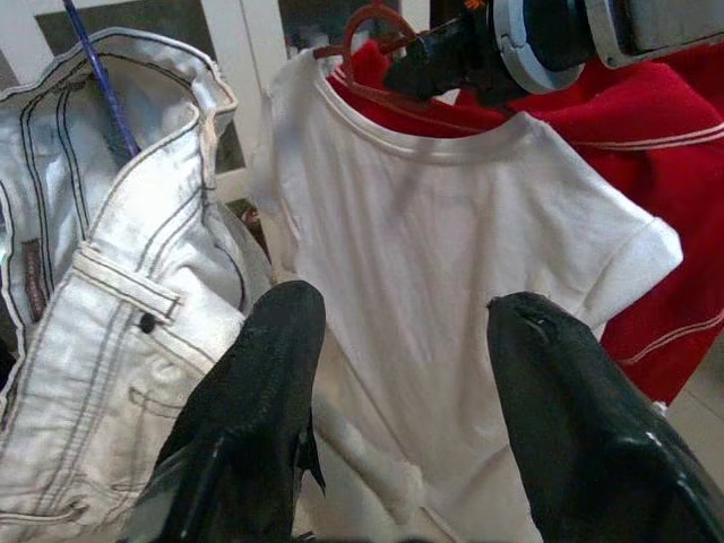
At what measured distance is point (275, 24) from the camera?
0.772 metres

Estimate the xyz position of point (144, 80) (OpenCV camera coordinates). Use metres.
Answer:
(-0.136, -0.120, 0.276)

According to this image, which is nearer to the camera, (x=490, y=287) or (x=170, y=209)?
(x=170, y=209)

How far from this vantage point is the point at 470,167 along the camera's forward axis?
1.094 ft

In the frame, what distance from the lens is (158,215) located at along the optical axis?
0.190m

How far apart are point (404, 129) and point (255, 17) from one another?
53.3 cm

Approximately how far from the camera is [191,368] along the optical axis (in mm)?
178

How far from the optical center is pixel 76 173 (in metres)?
0.305

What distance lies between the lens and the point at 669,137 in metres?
0.280

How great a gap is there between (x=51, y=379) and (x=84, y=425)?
0.080 feet

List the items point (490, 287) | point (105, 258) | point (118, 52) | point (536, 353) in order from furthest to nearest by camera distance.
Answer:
point (490, 287)
point (118, 52)
point (105, 258)
point (536, 353)

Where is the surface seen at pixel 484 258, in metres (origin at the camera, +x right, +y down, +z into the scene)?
(0.092, -0.014, 0.352)

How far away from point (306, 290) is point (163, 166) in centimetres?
14.0

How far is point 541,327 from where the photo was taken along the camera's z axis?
0.078 meters

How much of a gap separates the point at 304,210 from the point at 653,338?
1.244 ft

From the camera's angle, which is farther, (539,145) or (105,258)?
(539,145)

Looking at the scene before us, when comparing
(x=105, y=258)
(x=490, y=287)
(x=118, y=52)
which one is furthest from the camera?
(x=490, y=287)

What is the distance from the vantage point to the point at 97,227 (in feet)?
0.576

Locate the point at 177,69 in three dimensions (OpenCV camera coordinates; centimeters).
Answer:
(-10.4, -11.4, 24.7)

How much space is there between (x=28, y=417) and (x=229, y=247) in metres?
0.114

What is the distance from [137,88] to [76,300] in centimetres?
16.9

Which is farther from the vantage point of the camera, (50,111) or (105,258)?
(50,111)

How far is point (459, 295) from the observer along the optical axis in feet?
1.293
